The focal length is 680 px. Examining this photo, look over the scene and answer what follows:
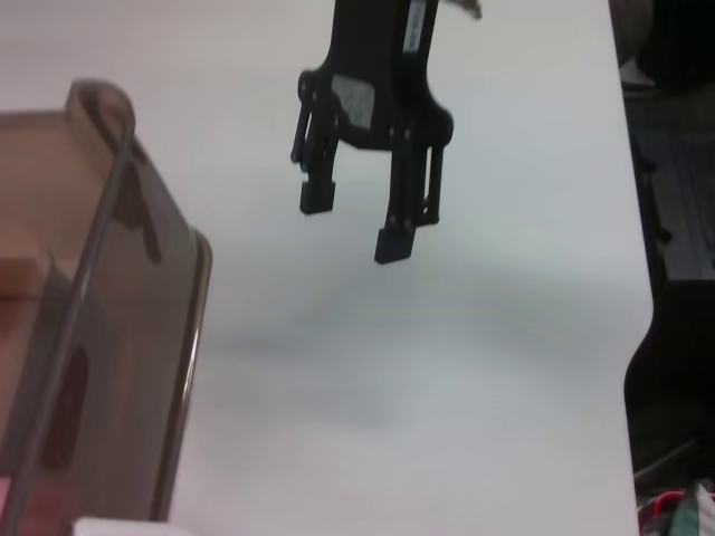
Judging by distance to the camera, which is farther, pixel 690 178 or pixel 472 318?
pixel 690 178

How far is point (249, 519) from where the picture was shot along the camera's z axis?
385 millimetres

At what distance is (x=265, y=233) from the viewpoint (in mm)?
460

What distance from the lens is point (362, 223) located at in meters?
0.452

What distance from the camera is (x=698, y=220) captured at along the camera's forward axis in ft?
3.236

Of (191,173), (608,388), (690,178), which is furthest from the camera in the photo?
(690,178)

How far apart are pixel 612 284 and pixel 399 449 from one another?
164mm

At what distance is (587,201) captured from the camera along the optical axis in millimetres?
439

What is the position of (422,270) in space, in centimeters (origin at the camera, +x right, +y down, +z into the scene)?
(4.2, -0.3, 43.0)

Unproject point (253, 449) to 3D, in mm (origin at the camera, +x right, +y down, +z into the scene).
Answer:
(-61, 102, 402)

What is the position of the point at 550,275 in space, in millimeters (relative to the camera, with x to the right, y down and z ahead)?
(120, 0, 424)

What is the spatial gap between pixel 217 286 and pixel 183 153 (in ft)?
0.397

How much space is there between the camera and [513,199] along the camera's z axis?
0.443 metres

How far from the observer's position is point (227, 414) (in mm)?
411

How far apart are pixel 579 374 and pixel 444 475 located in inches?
3.88

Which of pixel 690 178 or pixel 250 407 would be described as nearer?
pixel 250 407

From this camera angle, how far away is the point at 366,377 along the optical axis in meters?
0.410

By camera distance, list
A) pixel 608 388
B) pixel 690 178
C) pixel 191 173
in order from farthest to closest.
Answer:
pixel 690 178 → pixel 191 173 → pixel 608 388

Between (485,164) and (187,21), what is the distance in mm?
282

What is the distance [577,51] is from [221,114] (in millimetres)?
262

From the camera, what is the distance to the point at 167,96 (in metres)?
0.534

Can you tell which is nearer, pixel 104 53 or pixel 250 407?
pixel 250 407

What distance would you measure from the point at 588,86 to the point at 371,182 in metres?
0.162
